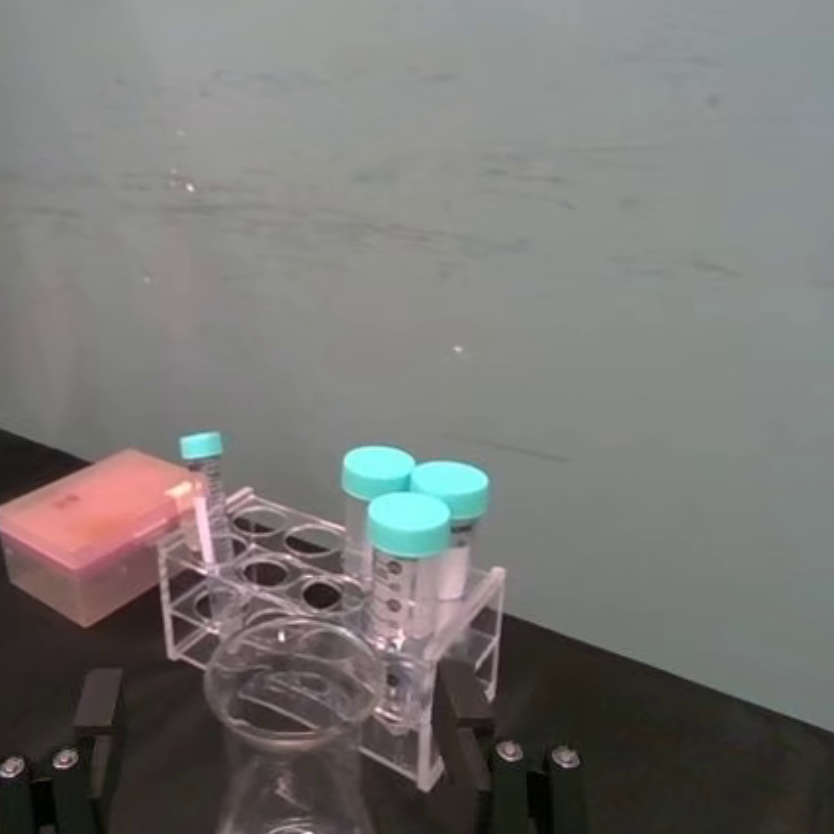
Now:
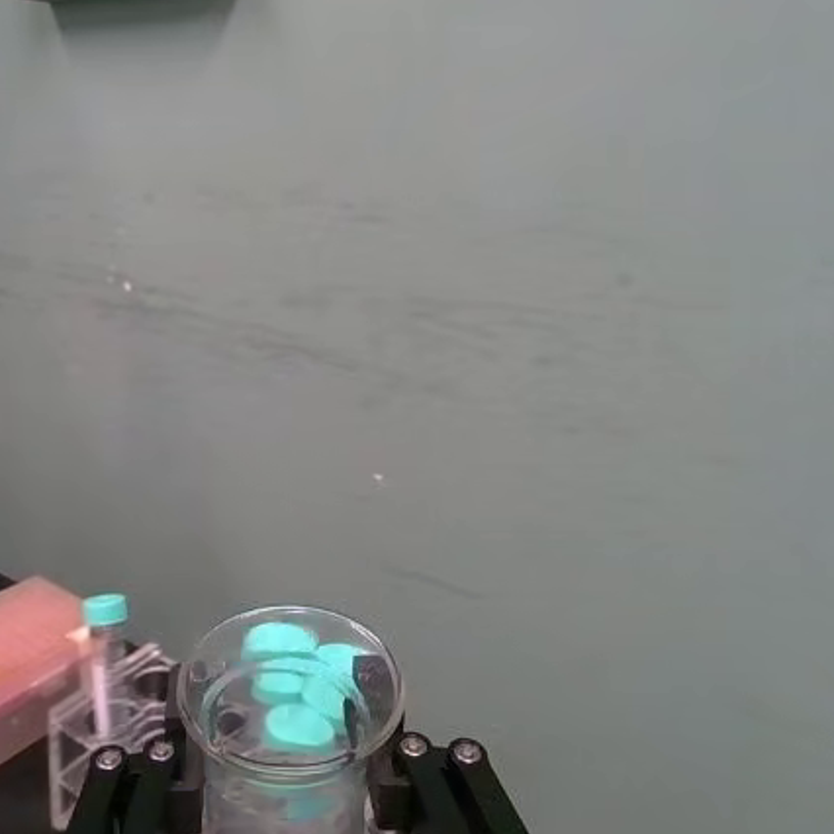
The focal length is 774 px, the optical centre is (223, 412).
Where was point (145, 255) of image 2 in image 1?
[207, 152]
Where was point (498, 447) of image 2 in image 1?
[583, 301]
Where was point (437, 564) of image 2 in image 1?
[525, 431]
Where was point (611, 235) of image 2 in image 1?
[698, 54]
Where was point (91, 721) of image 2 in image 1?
[199, 553]
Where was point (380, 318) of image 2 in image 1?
[452, 181]
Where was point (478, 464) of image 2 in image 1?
[563, 322]
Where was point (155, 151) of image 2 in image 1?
[209, 42]
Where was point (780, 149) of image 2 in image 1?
out of view
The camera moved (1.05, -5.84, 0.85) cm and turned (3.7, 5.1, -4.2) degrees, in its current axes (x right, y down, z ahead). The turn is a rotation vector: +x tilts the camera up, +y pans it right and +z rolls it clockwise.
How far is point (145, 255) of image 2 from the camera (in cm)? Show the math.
Match in image 1: (207, 152)
Lens distortion: small
Without the rotation = (207, 152) rotated by (-3.7, -5.1, 4.2) degrees = (156, 202)
Parallax in y = 202 - 255 = -53 px
Pixels from centre = 202 - 412 = -210 px
Depth = (focal length * move down - pixels from centre * move ahead) / parallax = (774 * (-5.84) - (-210) * 0.85) / (-53) = (-4520.16 - (-178.5)) / (-53) = -4341.66 / (-53) = 81.9 cm
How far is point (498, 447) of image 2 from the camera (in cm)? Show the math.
Match in image 1: (583, 301)
Lens distortion: small
Without the rotation = (583, 301) rotated by (-3.7, -5.1, 4.2) degrees = (505, 378)
Parallax in y = 378 - 447 = -69 px
Pixels from centre = 378 - 412 = -34 px
Depth = (focal length * move down - pixels from centre * move ahead) / parallax = (774 * (-5.84) - (-34) * 0.85) / (-69) = (-4520.16 - (-28.9)) / (-69) = -4491.26 / (-69) = 65.1 cm
